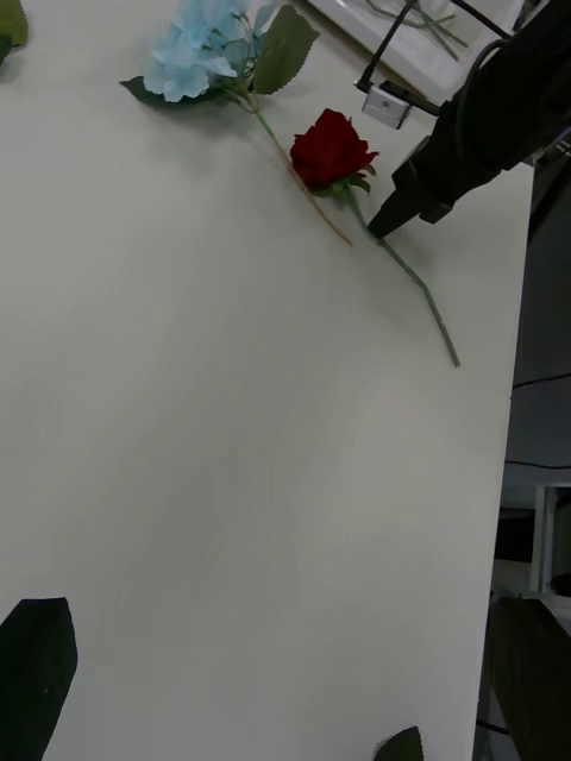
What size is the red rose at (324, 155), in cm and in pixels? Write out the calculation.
True size ≈ 7.0 cm
Edges: (300, 175), (355, 130)
Size in pixels = √((355 - 300)² + (175 - 130)²) = 71 px
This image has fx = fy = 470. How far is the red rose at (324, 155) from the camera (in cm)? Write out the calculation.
Distance = focal length × true size / size in pixels = 470 × 7.0 / 71 = 46.3 cm
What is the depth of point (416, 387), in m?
0.463
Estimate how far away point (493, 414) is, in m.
0.493
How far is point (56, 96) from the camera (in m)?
0.424
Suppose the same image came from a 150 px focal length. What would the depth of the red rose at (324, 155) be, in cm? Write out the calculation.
Distance = focal length × true size / size in pixels = 150 × 7.0 / 71 = 14.8 cm
